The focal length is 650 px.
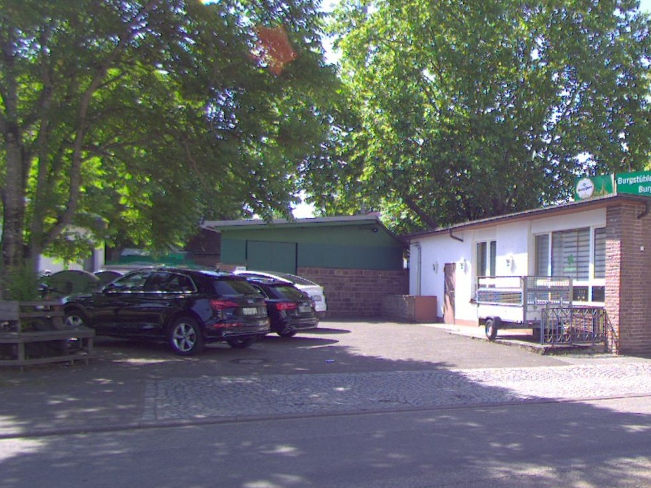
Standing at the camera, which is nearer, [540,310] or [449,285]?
[540,310]

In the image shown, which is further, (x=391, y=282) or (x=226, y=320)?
(x=391, y=282)

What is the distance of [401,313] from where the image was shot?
23001 millimetres

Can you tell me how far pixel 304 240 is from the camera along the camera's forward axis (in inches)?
1028

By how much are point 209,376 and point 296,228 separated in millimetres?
16314

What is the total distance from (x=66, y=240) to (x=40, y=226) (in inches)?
204

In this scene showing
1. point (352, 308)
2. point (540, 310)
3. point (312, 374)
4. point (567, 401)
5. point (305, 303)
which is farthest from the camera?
point (352, 308)

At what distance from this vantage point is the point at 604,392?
8844mm

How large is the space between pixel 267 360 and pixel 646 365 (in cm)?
702

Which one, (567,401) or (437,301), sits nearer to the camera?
(567,401)

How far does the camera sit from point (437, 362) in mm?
11466

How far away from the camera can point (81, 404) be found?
8.04m

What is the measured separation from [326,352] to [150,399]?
15.6 feet

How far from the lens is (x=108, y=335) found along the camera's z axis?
50.4ft

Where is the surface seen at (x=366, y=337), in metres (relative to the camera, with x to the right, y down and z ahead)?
(0.97, 2.12, 15.17)

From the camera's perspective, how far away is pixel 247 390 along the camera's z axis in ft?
29.6

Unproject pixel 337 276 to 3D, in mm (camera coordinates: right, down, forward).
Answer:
(505, 1246, 26257)

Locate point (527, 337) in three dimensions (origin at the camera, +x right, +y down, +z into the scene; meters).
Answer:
(4.52, 2.00, 13.96)

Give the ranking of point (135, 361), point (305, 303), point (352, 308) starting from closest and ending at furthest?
point (135, 361) → point (305, 303) → point (352, 308)

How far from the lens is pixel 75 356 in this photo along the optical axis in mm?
11729

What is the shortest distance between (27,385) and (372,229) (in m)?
18.7

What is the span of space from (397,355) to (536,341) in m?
3.48

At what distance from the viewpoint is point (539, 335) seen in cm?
1356
